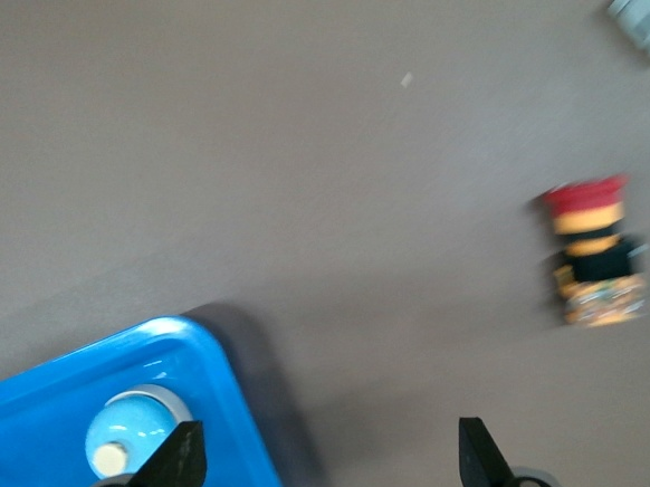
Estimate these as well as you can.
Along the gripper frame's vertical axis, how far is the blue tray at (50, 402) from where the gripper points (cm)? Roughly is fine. down: 5 cm
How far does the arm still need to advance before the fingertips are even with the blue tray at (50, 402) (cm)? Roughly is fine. 14 cm
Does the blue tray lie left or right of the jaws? left
